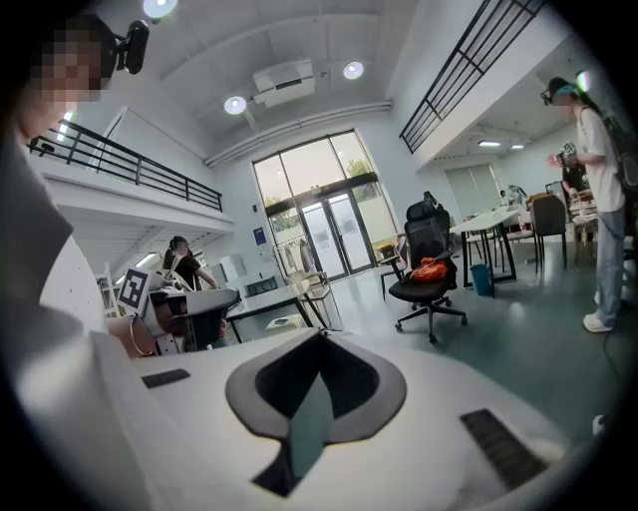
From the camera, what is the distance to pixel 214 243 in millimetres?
4135

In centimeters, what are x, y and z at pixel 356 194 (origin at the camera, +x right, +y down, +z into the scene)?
(111.0, -175.6, 431.6)

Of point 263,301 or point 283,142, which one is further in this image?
point 283,142

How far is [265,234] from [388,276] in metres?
3.355

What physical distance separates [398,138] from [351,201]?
107.29 inches

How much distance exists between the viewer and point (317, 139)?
13.950 ft

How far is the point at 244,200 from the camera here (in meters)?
4.100

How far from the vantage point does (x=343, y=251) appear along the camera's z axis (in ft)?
14.172

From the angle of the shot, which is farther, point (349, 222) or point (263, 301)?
point (349, 222)

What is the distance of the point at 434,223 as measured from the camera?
4.076 ft

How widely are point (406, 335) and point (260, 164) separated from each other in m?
5.586

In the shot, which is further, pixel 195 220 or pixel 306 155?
pixel 306 155

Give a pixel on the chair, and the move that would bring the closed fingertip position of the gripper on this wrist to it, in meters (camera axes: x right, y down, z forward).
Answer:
(429, 287), offset (0.902, 0.241, 0.946)

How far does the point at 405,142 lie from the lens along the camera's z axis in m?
3.786

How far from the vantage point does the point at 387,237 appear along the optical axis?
4286 mm

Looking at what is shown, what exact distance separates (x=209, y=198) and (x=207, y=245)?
57.99 inches

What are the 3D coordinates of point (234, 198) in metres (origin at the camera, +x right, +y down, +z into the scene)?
(-2.604, -1.653, 4.102)

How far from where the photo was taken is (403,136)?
3694 millimetres
